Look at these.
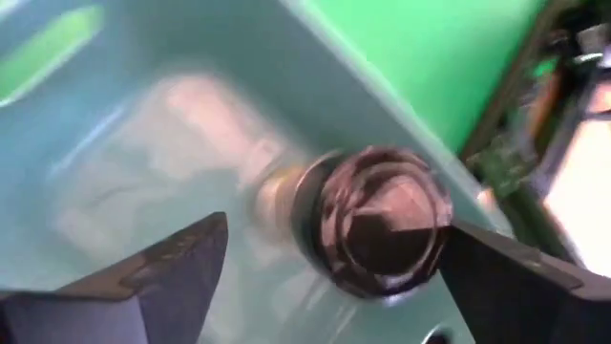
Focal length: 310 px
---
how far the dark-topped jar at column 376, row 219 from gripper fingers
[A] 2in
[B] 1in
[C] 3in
[B] 1in
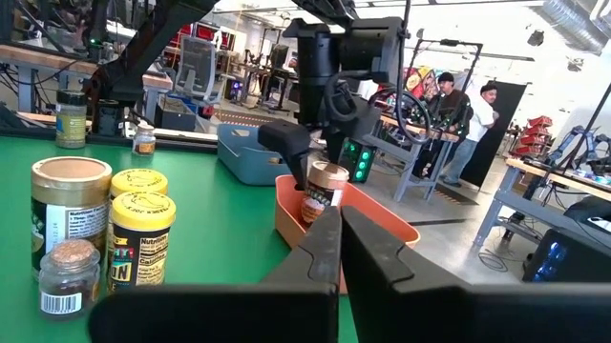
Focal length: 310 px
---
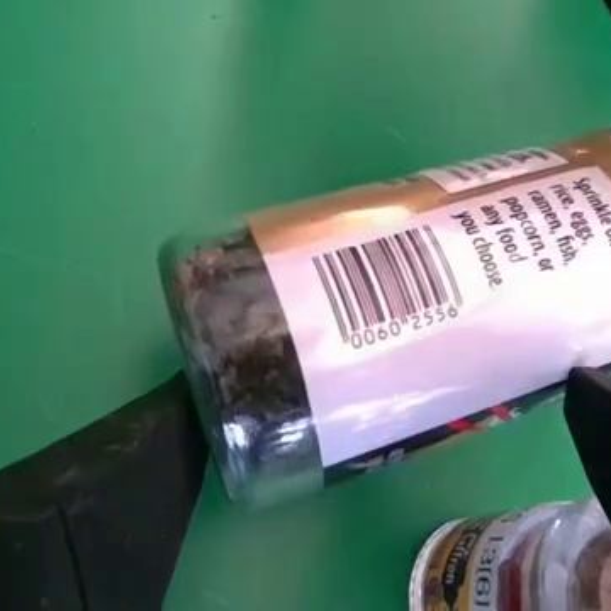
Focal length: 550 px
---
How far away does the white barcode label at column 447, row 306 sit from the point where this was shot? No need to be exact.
4in
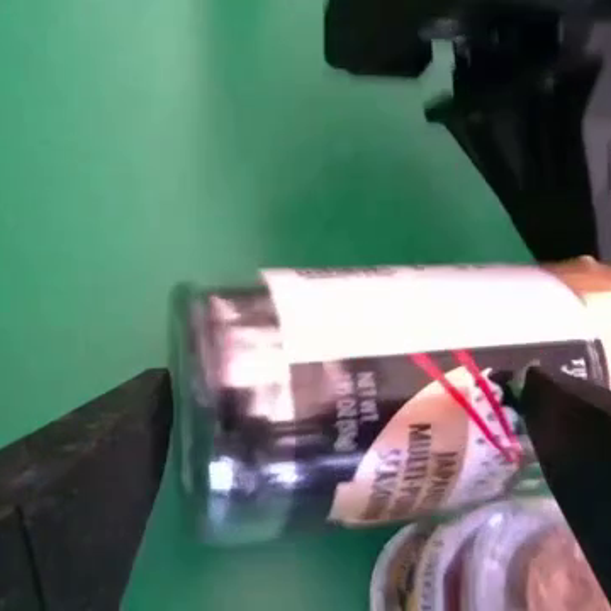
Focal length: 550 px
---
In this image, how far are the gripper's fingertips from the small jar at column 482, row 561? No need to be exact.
2in
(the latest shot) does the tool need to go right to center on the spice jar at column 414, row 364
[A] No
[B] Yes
[B] Yes
